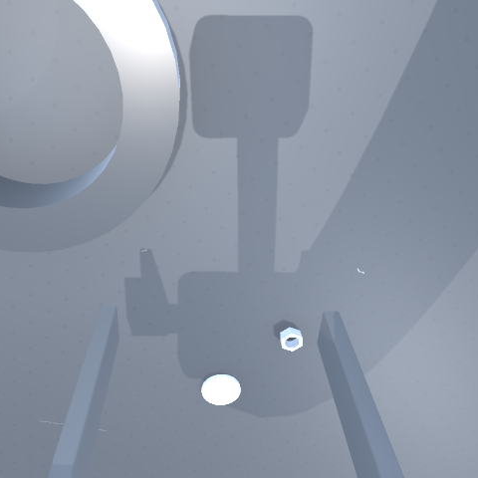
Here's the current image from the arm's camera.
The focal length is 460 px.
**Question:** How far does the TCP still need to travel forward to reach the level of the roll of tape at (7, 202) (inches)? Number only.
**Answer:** 1.5

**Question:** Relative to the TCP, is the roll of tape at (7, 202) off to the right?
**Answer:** no

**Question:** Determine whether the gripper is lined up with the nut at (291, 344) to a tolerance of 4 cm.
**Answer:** no

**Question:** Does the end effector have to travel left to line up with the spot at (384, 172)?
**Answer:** no

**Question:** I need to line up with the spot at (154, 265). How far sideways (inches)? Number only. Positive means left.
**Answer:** 1.0

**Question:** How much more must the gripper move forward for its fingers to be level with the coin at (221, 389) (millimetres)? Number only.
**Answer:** 55

